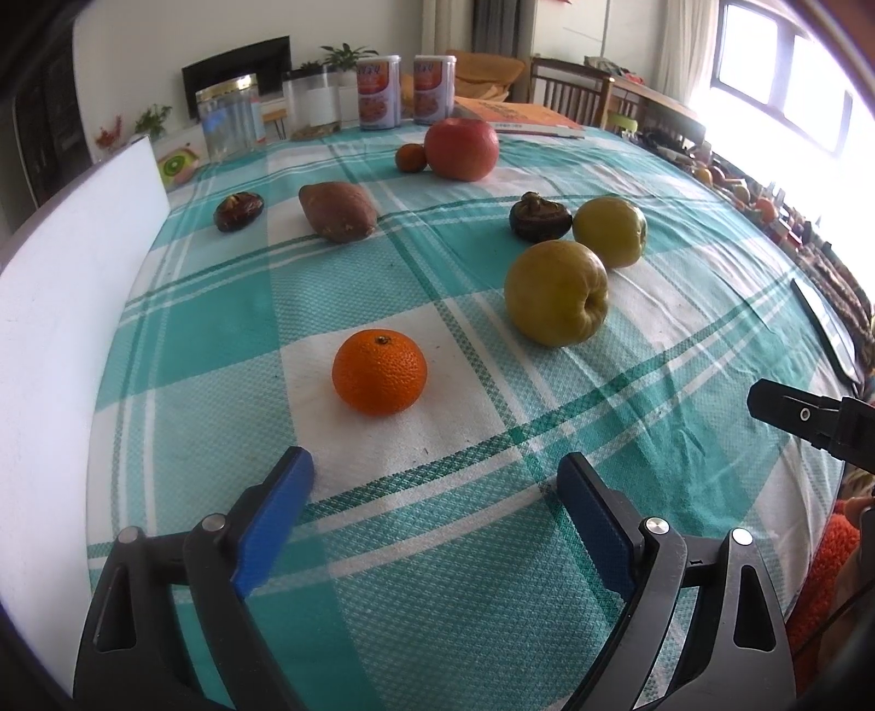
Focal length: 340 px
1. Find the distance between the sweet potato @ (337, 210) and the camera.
Its depth is about 7.1 in.
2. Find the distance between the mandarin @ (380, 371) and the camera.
Its depth is about 4.4 in.
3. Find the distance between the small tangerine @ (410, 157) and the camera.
Its depth is about 10.8 in.
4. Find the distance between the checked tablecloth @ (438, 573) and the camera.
Its depth is about 3.6 in.
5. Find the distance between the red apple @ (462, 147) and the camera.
Its depth is about 9.5 in.
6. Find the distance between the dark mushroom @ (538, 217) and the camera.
Its depth is about 7.8 in.
